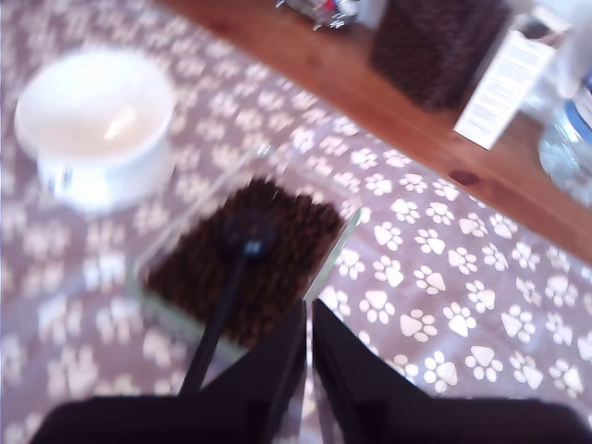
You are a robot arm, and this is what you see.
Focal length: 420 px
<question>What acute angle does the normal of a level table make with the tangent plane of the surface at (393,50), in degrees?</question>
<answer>4</answer>
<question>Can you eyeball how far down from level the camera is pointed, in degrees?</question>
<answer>50</answer>
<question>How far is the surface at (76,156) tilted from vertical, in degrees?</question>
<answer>69</answer>
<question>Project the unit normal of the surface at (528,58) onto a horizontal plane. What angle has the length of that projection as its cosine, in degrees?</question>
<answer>4</answer>
